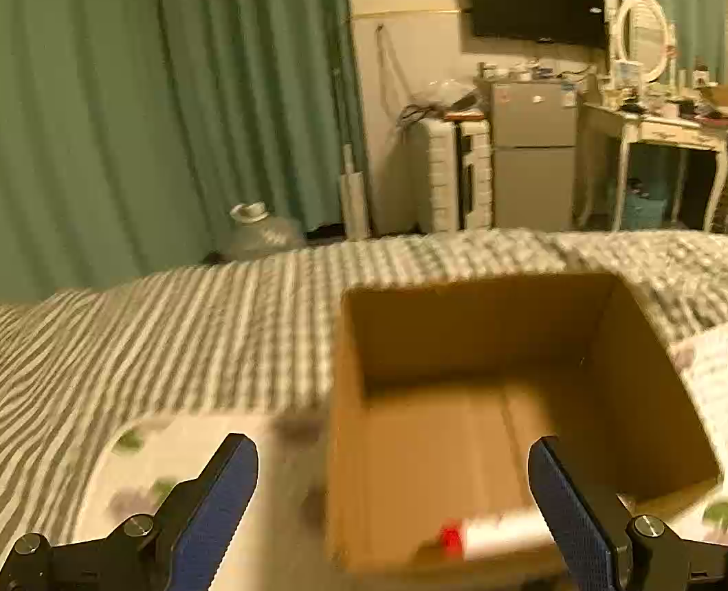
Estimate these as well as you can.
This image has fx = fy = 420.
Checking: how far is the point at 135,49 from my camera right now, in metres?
1.408 m from the camera.
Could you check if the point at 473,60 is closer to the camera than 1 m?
No
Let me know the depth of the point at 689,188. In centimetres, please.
Estimated at 184.5 cm.
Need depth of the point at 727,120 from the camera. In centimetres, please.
Looks like 139.8 cm.
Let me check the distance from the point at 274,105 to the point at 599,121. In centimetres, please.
I get 157.7 cm.
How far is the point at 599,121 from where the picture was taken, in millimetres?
The depth is 1685 mm.
